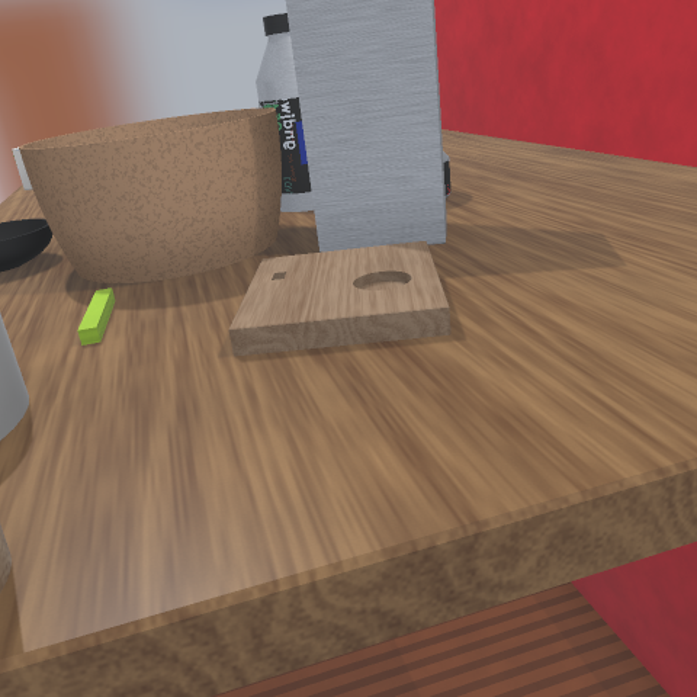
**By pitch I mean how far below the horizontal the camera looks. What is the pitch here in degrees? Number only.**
24

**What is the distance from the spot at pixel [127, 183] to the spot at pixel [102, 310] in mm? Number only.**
80

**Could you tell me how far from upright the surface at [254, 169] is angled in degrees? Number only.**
5

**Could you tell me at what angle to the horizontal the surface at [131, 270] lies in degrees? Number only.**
73

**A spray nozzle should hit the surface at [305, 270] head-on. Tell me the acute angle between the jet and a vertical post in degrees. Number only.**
0

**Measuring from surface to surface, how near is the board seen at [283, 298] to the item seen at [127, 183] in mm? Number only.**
45

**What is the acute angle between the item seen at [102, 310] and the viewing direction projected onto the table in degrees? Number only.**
9

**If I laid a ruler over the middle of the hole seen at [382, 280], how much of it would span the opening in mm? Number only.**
28

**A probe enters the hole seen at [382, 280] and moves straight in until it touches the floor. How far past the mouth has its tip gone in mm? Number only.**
5

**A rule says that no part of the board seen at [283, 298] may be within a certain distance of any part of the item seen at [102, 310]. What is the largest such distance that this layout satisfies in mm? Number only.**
73

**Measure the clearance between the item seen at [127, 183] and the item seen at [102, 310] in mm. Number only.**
29

